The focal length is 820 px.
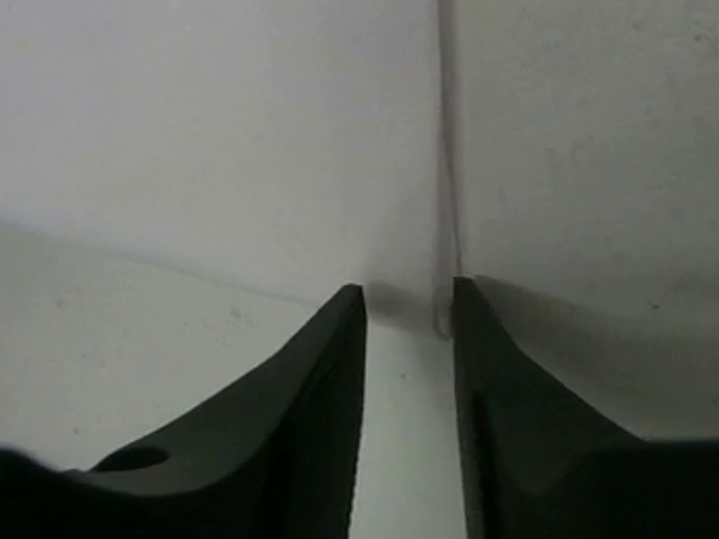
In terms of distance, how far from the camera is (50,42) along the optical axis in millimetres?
245

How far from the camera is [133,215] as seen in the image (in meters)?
0.233

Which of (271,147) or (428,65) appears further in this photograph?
(271,147)

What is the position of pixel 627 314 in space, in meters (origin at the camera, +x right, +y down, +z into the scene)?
(0.042, 0.007, 0.127)

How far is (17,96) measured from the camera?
270mm

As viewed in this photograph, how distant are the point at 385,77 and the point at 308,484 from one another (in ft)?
0.264

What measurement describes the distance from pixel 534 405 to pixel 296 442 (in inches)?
1.04

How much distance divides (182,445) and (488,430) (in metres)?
0.031

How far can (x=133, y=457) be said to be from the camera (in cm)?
8.0

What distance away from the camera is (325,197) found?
17.2cm

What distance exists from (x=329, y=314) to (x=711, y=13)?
0.236 feet

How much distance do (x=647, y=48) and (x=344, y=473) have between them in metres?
0.079

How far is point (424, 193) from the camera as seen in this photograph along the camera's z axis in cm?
15.1

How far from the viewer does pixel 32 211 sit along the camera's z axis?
11.16 inches

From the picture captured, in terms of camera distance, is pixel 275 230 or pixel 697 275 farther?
pixel 275 230

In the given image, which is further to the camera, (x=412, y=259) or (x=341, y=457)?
(x=412, y=259)

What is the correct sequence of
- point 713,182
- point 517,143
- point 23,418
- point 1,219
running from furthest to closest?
point 23,418 > point 1,219 > point 517,143 > point 713,182

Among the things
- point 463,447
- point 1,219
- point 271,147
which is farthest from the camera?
point 1,219

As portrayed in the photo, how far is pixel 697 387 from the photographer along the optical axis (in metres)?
0.121

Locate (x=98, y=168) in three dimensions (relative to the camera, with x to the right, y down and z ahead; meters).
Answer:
(-0.075, -0.030, 0.241)

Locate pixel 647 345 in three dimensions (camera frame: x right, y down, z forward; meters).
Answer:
(0.045, 0.012, 0.125)

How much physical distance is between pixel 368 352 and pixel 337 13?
2.75 inches

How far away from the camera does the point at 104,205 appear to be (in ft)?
0.802
